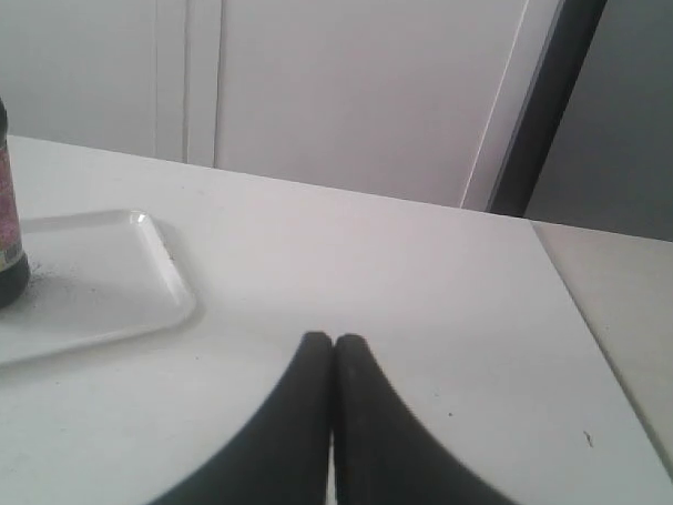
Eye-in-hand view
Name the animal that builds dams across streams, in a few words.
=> The beaver
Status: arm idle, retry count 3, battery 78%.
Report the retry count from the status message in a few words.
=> 3 retries
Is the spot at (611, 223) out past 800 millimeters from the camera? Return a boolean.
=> true
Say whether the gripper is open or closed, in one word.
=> Closed
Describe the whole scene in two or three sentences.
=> A mostly bare white tabletop fills the view, with pale panels and a dark vertical strip behind it. At the left edge, a dark bottle with a pinkish label, only partly in view, stands on a shallow white tray. Dark gripper fingers reach in from the bottom of the image.
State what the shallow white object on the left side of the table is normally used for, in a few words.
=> Holding or carrying items
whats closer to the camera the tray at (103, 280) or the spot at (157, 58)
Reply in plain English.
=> The closer one is the tray at (103, 280).
